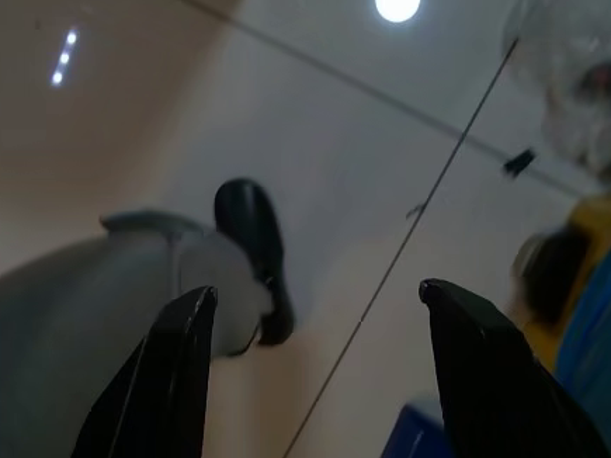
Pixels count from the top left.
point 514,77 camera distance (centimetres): 59.7
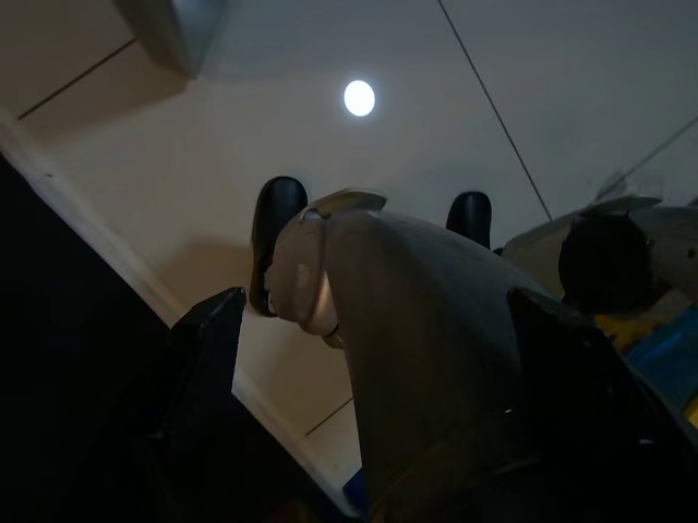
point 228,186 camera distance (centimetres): 59.1
